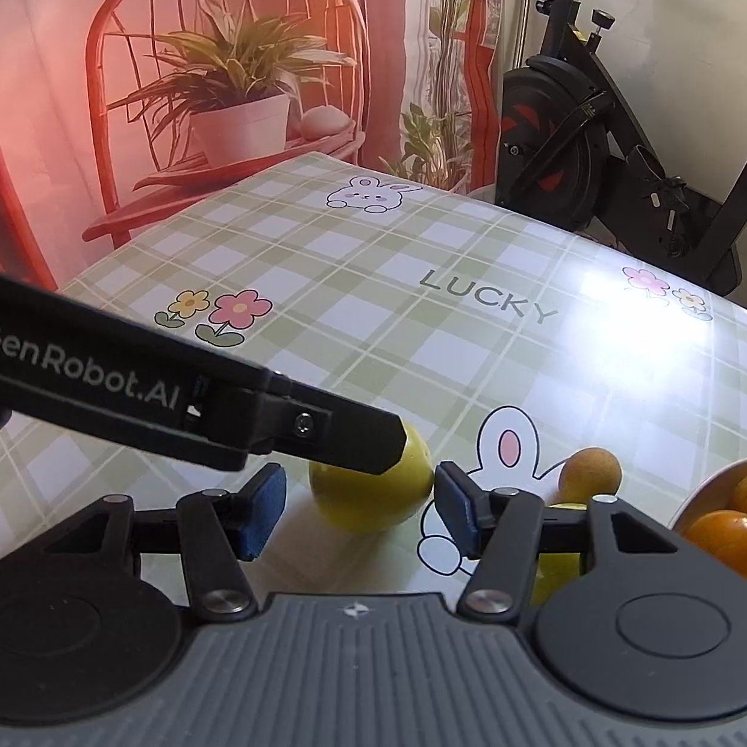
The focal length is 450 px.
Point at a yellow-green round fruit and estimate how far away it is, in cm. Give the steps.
Position in the image: (353, 500)
Endpoints: (318, 509), (430, 459)
Span in pixels = √((430 - 318)² + (509 - 459)²) = 123 px
Physical span ≈ 3.8 cm
Distance from the camera = focal length × physical span / span in pixels = 450 × 3.8 / 123 = 13.9 cm
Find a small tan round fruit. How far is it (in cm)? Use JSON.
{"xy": [591, 470], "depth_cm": 15.7}
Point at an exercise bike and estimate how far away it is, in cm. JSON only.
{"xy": [558, 174], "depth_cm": 95.1}
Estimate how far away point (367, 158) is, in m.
0.686
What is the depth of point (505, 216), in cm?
35.5
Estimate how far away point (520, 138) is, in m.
0.997
